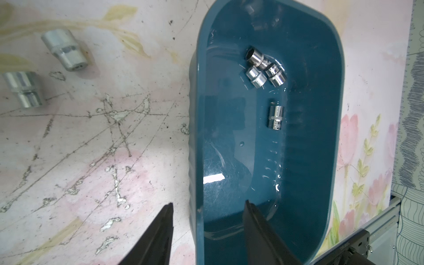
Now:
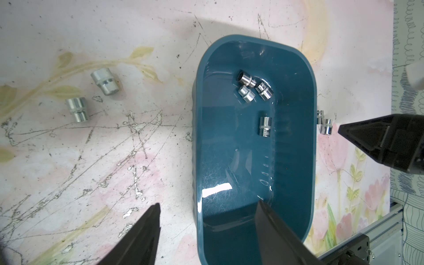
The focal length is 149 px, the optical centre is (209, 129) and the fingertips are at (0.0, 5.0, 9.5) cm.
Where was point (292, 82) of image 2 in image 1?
[311, 64]
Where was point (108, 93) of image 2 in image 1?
[72, 68]
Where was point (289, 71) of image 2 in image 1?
[308, 48]
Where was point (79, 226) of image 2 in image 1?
[40, 245]
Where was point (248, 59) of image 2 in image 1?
[260, 33]
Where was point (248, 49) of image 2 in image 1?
[260, 18]
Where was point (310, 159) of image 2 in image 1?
[330, 157]
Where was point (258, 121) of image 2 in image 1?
[268, 111]
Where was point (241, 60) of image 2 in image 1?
[251, 33]
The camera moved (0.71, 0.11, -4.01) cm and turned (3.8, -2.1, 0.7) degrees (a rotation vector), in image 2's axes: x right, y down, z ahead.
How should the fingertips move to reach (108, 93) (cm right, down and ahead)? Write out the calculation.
Same point in image 1: (72, 68)
Lens distortion: small
Without the rotation = (72, 68) rotated by (-3.8, 2.1, -0.7) degrees = (84, 82)
Shift in x = 84 - 108 = -24 px
Pixels from centre = 84 - 209 = -125 px
Depth = (focal length * move right - pixels from centre * move ahead) / shift = (149 * 0.71 - (-125) * (-4.01)) / (-24) = (105.79 - 501.25) / (-24) = -395.46 / (-24) = 16.5 cm
Right of the camera ~ -11.1 cm
Down from the camera ~ -3.7 cm
From the fingertips = (right, down, depth) - fingertips = (-11.1, -3.7, 16.5) - (0.0, 5.0, 9.5) = (-11.1, -8.7, 7.0) cm
Would the fingertips close on that exact spot? no
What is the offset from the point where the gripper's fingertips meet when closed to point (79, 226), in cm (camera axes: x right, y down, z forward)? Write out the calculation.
Same point in image 1: (40, 245)
Lens distortion: small
Without the rotation = (40, 245) rotated by (-3.8, 2.1, -0.7) degrees = (45, 259)
Shift in x = 45 - 79 = -34 px
Pixels from centre = 45 - 209 = -164 px
Depth = (focal length * move right - pixels from centre * move ahead) / shift = (149 * 0.71 - (-164) * (-4.01)) / (-34) = (105.79 - 657.64) / (-34) = -551.85 / (-34) = 16.2 cm
Right of the camera ~ -14.1 cm
Down from the camera ~ 10.0 cm
From the fingertips = (right, down, depth) - fingertips = (-14.1, 10.0, 16.2) - (0.0, 5.0, 9.5) = (-14.1, 5.0, 6.7) cm
Would the fingertips close on that exact spot? no
